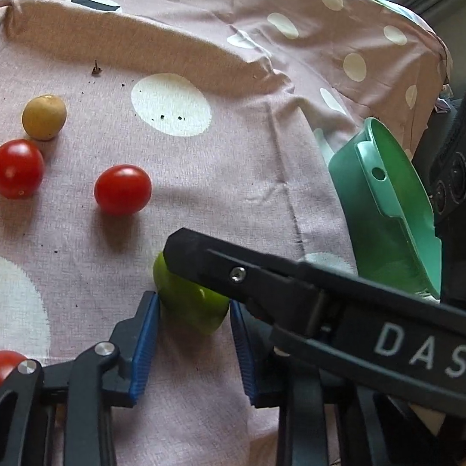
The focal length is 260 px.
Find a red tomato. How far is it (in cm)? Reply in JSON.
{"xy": [18, 160], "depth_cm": 9.7}
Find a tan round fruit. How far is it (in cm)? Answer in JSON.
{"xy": [44, 116], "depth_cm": 11.4}
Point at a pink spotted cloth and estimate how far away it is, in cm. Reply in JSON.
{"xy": [242, 67], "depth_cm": 21.3}
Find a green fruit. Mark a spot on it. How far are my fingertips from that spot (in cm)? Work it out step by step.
Where the fingertips would meet: at (198, 302), depth: about 13.1 cm
Green fruit: at (199, 306), depth: about 11.0 cm
Ahead = object depth - fingertip depth = 11.0 - 13.1 = -2.1 cm
Right of the fingertips: about 0.0 cm
Down from the fingertips: about -0.4 cm
Total distance = sqrt(ahead^2 + right^2 + down^2) = sqrt((-2.1)^2 + 0.0^2 + (-0.4)^2) = 2.1 cm
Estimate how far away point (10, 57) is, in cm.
12.3
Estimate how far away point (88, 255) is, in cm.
12.3
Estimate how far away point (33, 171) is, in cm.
10.3
